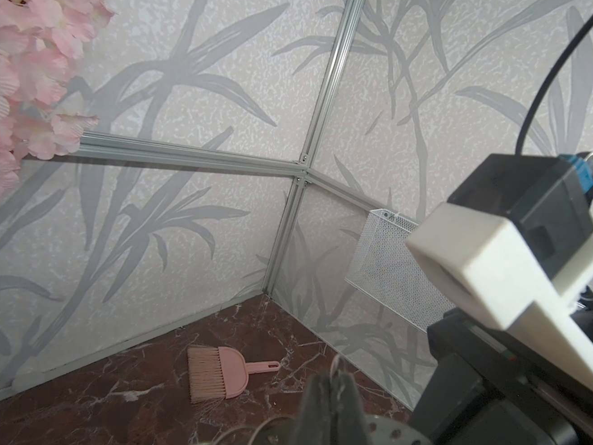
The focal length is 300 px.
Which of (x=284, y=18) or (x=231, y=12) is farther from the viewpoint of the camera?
(x=284, y=18)

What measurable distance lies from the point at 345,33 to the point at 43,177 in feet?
2.357

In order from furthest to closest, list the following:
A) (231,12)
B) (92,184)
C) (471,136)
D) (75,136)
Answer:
1. (471,136)
2. (231,12)
3. (92,184)
4. (75,136)

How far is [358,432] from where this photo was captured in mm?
69

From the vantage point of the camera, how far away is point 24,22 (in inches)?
9.66

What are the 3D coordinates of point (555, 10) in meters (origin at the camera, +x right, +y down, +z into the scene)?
(0.518, -0.397, 0.545)

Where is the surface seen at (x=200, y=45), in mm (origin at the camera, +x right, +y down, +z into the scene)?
(-168, -295, 560)

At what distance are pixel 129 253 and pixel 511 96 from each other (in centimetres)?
84.2

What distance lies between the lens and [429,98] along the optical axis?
0.704 meters

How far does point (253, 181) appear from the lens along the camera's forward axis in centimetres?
80.7

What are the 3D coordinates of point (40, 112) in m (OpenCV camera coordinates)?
(-0.216, -0.088, 0.285)

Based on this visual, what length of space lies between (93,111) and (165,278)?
356 mm

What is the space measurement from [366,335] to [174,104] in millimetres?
706

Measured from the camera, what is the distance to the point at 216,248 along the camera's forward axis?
2.632ft

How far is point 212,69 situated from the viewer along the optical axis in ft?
1.956

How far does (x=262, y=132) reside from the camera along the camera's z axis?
75.7cm

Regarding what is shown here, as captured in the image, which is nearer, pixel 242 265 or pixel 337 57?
pixel 337 57

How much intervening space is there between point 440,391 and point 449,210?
7.9cm

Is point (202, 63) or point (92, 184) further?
point (202, 63)

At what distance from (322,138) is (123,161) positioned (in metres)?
0.519

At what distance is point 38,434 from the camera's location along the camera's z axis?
485 mm

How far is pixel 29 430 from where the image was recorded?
1.599ft

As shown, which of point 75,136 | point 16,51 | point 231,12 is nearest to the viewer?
point 16,51
